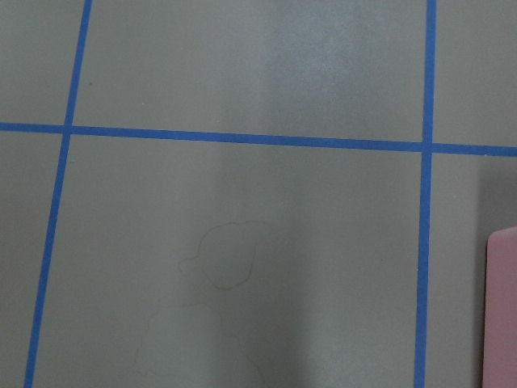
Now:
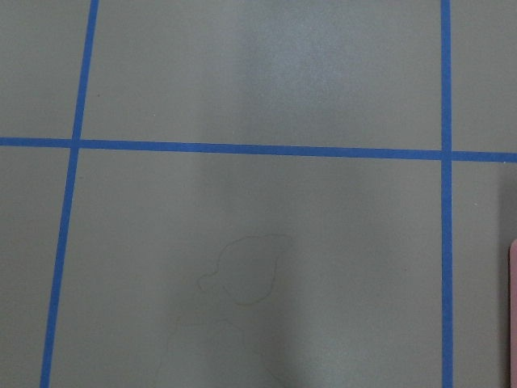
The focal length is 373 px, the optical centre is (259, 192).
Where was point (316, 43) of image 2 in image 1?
[302, 35]
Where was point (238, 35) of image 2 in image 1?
[226, 26]
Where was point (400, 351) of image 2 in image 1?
[373, 339]
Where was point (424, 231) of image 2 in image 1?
[402, 222]
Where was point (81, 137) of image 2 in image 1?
[73, 124]
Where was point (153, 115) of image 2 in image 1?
[142, 104]
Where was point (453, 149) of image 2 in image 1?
[434, 141]
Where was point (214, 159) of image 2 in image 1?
[199, 147]
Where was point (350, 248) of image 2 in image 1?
[328, 237]
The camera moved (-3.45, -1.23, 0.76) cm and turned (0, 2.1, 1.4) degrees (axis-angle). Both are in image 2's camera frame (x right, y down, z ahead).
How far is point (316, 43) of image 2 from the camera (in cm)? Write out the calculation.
In image 1: (302, 35)
Lens distortion: small
With the camera's turn undone = (302, 35) rotated by (0, -2.1, -1.4) degrees = (284, 35)
Shift in x = 284 - 316 = -32 px
Pixels from centre = 284 - 259 = 25 px
Depth = (focal length × move right - pixels from centre × move ahead) / shift = (373 × (-3.45) - 25 × 0.76) / (-32) = (-1286.85 - 19) / (-32) = -1305.85 / (-32) = 40.8 cm
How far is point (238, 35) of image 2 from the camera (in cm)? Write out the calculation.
In image 1: (226, 26)
Lens distortion: small
With the camera's turn undone = (226, 26) rotated by (0, -2.1, -1.4) degrees = (208, 26)
Shift in x = 208 - 238 = -30 px
Pixels from centre = 208 - 259 = -51 px
Depth = (focal length × move right - pixels from centre × move ahead) / shift = (373 × (-3.45) - (-51) × 0.76) / (-30) = (-1286.85 - (-38.76)) / (-30) = -1248.09 / (-30) = 41.6 cm
